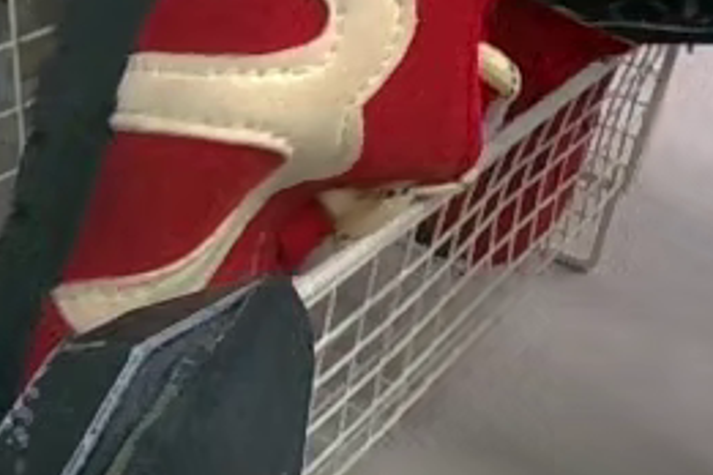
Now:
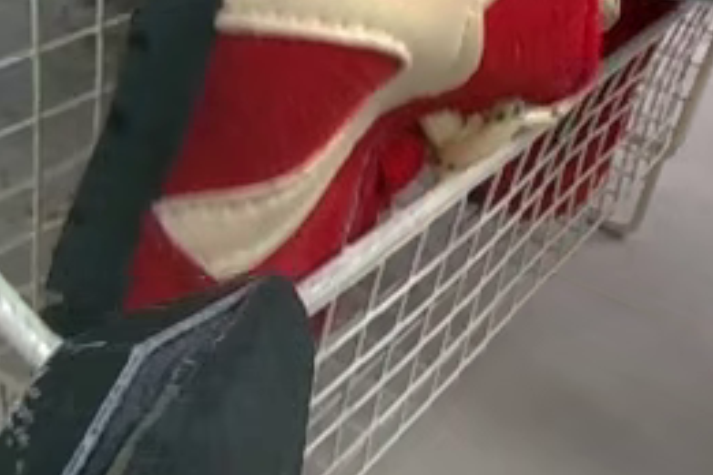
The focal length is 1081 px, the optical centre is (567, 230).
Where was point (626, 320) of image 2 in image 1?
[581, 355]
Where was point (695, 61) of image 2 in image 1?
[641, 101]
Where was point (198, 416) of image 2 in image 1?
on the gripper
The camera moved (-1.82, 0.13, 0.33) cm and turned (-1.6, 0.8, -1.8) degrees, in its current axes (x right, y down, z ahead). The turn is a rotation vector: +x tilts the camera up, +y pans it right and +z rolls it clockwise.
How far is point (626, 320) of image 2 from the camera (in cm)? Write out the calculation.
Same point in image 1: (581, 355)
Lens distortion: small
Corrected for the turn = (581, 355) rotated by (1.6, -0.8, 1.8) degrees = (562, 325)
Parallax in x = 562 - 626 = -64 px
Pixels from centre = 562 - 567 = -5 px
Depth = (focal length * move right - pixels from centre * move ahead) / parallax = (1081 * (-1.82) - (-5) * 0.33) / (-64) = (-1967.42 - (-1.65)) / (-64) = -1965.77 / (-64) = 30.7 cm
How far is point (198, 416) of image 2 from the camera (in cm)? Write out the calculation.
Same point in image 1: it moves with the camera, so can't triangulate
Estimated depth ~ 7.0 cm
